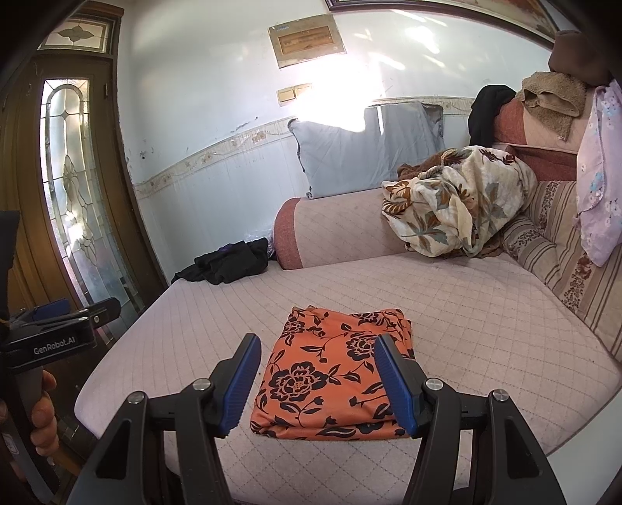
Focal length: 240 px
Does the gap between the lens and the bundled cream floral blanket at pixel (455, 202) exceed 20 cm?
yes

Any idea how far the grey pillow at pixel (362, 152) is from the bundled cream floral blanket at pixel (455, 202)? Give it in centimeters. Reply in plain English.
The distance from the grey pillow at pixel (362, 152) to the bundled cream floral blanket at pixel (455, 202) is 46.7 cm.

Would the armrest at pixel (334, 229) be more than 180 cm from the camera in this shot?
no

